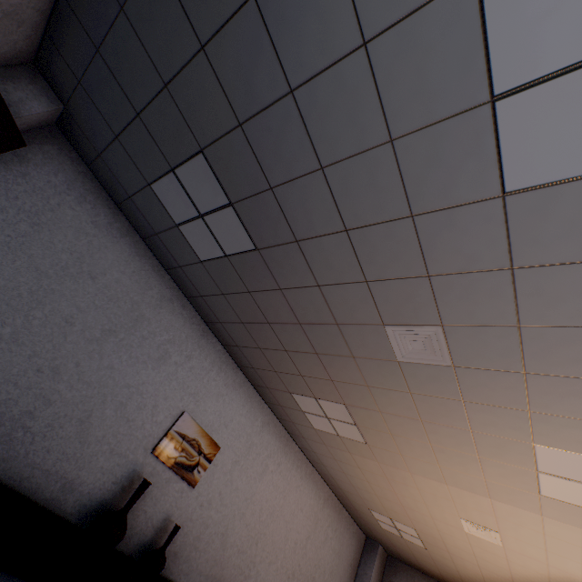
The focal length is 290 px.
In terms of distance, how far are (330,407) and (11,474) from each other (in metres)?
3.62

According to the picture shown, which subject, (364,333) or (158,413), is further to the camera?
(158,413)

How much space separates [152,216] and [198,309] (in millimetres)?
1518

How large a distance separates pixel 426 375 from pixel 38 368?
13.0 feet

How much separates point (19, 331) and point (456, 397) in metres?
4.42

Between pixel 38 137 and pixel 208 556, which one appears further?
pixel 208 556

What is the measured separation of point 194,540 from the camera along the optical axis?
4.23m

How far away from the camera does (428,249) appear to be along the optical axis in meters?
2.06

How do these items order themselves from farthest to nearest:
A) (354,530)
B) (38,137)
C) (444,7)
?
(354,530)
(38,137)
(444,7)

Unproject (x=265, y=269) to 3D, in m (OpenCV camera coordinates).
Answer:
(-0.27, -0.23, 3.07)

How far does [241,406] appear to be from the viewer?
5039 mm

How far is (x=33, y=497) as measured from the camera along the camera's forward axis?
294cm

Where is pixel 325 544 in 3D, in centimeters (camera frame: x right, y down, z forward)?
(78, 577, 662)

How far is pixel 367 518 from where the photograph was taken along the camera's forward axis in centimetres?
694

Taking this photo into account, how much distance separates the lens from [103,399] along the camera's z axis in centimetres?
346

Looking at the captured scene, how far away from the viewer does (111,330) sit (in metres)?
3.58

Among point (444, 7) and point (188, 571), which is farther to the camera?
point (188, 571)

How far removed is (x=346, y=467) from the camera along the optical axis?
5.54 meters

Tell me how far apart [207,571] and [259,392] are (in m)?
2.63

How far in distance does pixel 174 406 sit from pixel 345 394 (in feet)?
7.88

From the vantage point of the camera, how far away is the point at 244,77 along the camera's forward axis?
1.94m

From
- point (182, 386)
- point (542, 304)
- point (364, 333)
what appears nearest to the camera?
point (542, 304)

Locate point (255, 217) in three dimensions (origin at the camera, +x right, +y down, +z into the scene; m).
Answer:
(-0.33, -0.67, 2.68)
